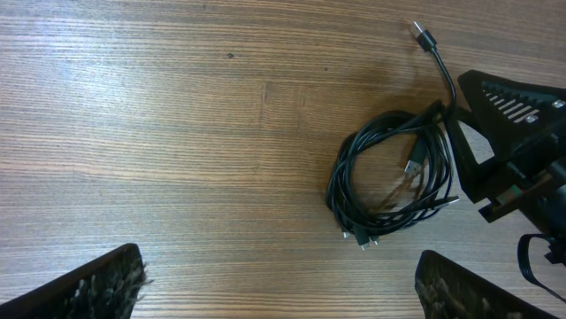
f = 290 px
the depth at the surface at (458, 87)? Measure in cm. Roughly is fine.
29 centimeters
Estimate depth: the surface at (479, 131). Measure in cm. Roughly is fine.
26 centimeters
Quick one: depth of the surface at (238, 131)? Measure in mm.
267 millimeters
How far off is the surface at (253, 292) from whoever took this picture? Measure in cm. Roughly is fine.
31 centimeters
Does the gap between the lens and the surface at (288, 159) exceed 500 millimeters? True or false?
False
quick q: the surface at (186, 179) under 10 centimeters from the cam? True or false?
False
